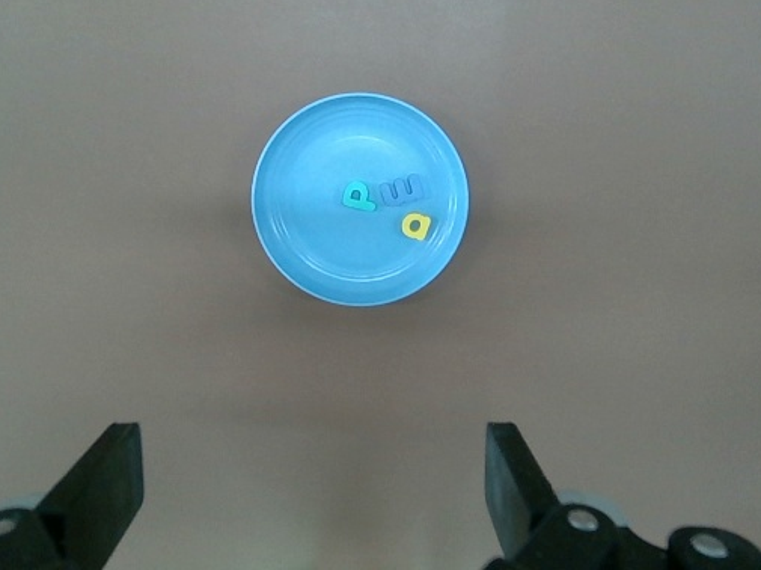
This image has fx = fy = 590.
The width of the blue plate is 20 centimetres.
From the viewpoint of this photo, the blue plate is 54 centimetres away.
